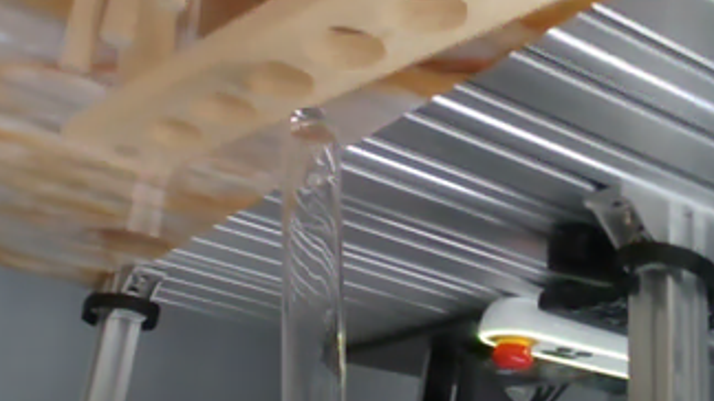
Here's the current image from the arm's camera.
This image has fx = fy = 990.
Q: distance from camera to the spot at pixel 388,117? A rough figure will do. Reply in plain English.
A: Its depth is about 49cm.
Q: What's the depth of the spot at pixel 40,331 in this frame? A rough figure will do. Reply in plain English.
A: 101cm.
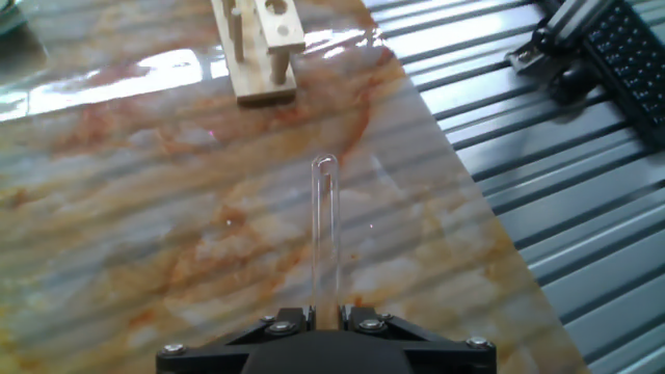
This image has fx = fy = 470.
Q: distance from camera to the spot at pixel 405,69? A rough figure will do. Reply in plain English.
A: Its depth is about 54cm.
Q: What's the depth of the spot at pixel 440,210 in this frame? A rough figure will do. Reply in plain English.
A: 47cm.
